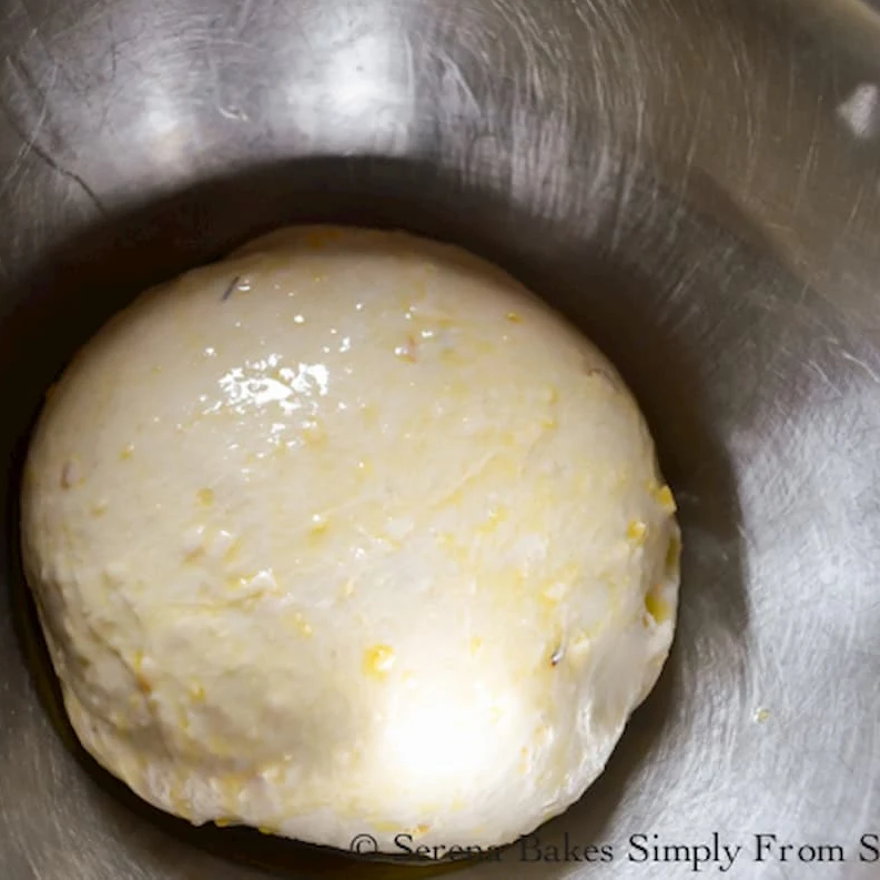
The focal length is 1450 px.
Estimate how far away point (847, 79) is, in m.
0.338
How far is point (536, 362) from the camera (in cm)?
35.4
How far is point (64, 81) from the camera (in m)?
0.351
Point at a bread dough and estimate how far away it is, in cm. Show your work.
Pixel: (347, 547)
Edges: (39, 435), (661, 659)
Apparent size = √((661 - 39)² + (659 - 435)²) = 661 px
Physical size ≈ 15.5 cm
Depth = focal length · physical size / apparent size = 1450 · 15.5 / 661 = 34.0 cm
